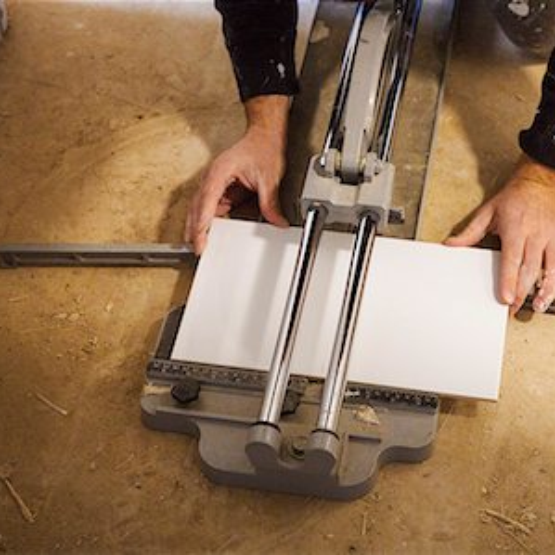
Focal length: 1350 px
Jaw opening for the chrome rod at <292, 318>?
Approximately 0.02 meters.
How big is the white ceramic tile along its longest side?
Approximately 0.41 meters.
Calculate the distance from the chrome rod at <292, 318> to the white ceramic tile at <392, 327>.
Approximately 0.19 meters.
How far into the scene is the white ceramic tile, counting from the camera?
Approximately 1.75 meters.
